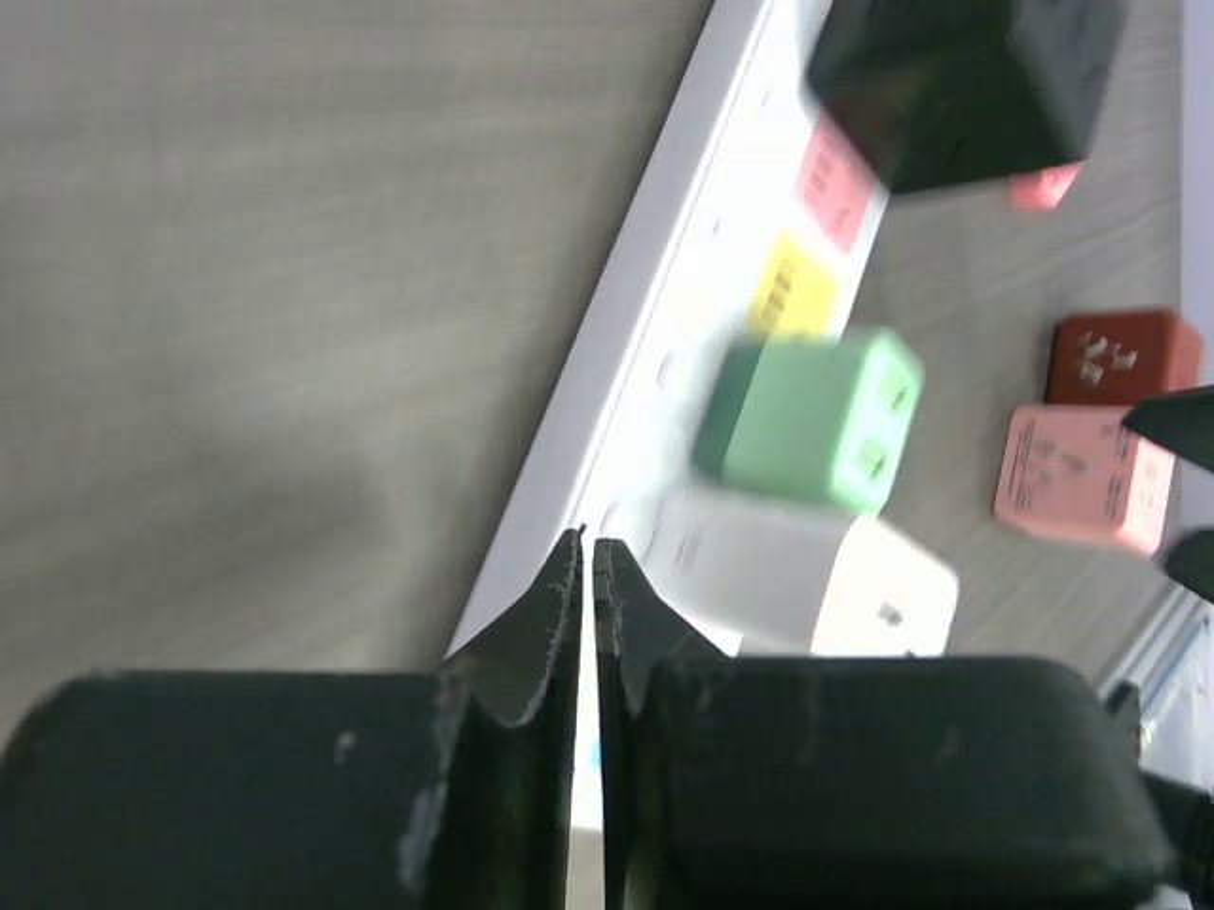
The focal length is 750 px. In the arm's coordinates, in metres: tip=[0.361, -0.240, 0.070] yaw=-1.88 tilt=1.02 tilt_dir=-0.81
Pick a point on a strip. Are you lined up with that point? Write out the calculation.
Strip: at (645, 361)
Where the gripper would land if lowered straight down: (462, 523)
Gap right in the image ≈ 0.033 m
Gap up in the image ≈ 0.041 m
Image right, in the arm's axes = (cos(yaw), sin(yaw)) = (cos(-1.88), sin(-1.88)) = (-0.304, -0.953)
Image up, in the arm's axes = (-sin(yaw), cos(yaw)) = (0.953, -0.304)
Move = gap right × image right + gap up × image up = 0.033 × (-0.304, -0.953) + 0.041 × (0.953, -0.304) = (0.029, -0.044) m
Target = tip + move = (0.361, -0.240) + (0.029, -0.044) = (0.390, -0.284) m
Distance to move = √(0.029² + (-0.044)²) = 0.053 m
Lined up (within 0.02 m)? 0.053 ≥ 0.02, so no
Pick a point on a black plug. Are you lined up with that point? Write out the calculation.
Black plug: at (958, 86)
Where the gripper would land if lowered straight down: (462, 523)
Gap right in the image ≈ 0.105 m
Gap up in the image ≈ 0.115 m
Image right, in the arm's axes = (cos(yaw), sin(yaw)) = (cos(-1.88), sin(-1.88)) = (-0.304, -0.953)
Image up, in the arm's axes = (-sin(yaw), cos(yaw)) = (0.953, -0.304)
Move = gap right × image right + gap up × image up = 0.105 × (-0.304, -0.953) + 0.115 × (0.953, -0.304) = (0.078, -0.135) m
Target = tip + move = (0.361, -0.240) + (0.078, -0.135) = (0.439, -0.375) m
Distance to move = √(0.078² + (-0.135)²) = 0.156 m
Lined up (within 0.02 m)? 0.156 ≥ 0.02, so no
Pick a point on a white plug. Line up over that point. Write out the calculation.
White plug: at (816, 579)
Where the gripper would land if lowered straight down: (462, 523)
Gap right in the image ≈ 0.038 m
Gap up in the image ≈ -0.007 m
Image right, in the arm's axes = (cos(yaw), sin(yaw)) = (cos(-1.88), sin(-1.88)) = (-0.304, -0.953)
Image up, in the arm's axes = (-sin(yaw), cos(yaw)) = (0.953, -0.304)
Move = gap right × image right + gap up × image up = 0.038 × (-0.304, -0.953) + (-0.007) × (0.953, -0.304) = (-0.018, -0.034) m
Target = tip + move = (0.361, -0.240) + (-0.018, -0.034) = (0.343, -0.274) m
Distance to move = √((-0.018)² + (-0.034)²) = 0.038 m
Already lined up (within 0.02 m)? 0.038 ≥ 0.02, so no
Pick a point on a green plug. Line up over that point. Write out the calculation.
Green plug: at (816, 418)
Where the gripper would land if lowered straight down: (462, 523)
Gap right in the image ≈ 0.057 m
Gap up in the image ≈ 0.026 m
Image right, in the arm's axes = (cos(yaw), sin(yaw)) = (cos(-1.88), sin(-1.88)) = (-0.304, -0.953)
Image up, in the arm's axes = (-sin(yaw), cos(yaw)) = (0.953, -0.304)
Move = gap right × image right + gap up × image up = 0.057 × (-0.304, -0.953) + 0.026 × (0.953, -0.304) = (0.007, -0.062) m
Target = tip + move = (0.361, -0.240) + (0.007, -0.062) = (0.368, -0.302) m
Distance to move = √(0.007² + (-0.062)²) = 0.062 m
Already lined up (within 0.02 m)? 0.062 ≥ 0.02, so no
